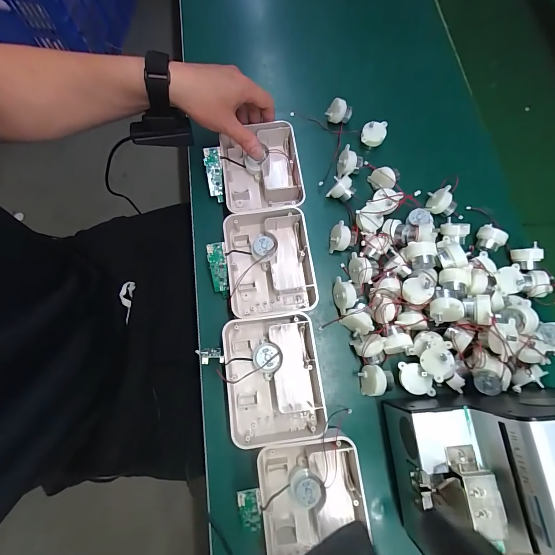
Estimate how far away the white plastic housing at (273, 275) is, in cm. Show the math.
Endpoints: (265, 210), (277, 315)
Real span ≈ 12.9 cm
Apparent span = √((277 - 265)² + (315 - 210)²) = 106 px
Focal length ≈ 320 px
Distance = focal length · real span / apparent span = 320 · 12.9 / 106 = 38.9 cm
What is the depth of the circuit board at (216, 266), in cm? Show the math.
Endpoints: (215, 242), (223, 297)
Real span ≈ 6.7 cm
Apparent span = √((223 - 215)² + (297 - 242)²) = 56 px
Distance = focal length · real span / apparent span = 320 · 6.7 / 56 = 38.3 cm
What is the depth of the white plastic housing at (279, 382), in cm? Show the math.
Endpoints: (264, 318), (278, 442)
Real span ≈ 13.9 cm
Apparent span = √((278 - 264)² + (442 - 318)²) = 125 px
Distance = focal length · real span / apparent span = 320 · 13.9 / 125 = 35.6 cm
